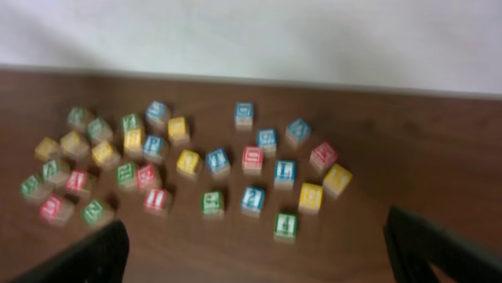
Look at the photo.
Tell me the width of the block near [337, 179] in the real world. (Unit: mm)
31mm
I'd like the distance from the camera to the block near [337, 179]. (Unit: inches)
15.1in
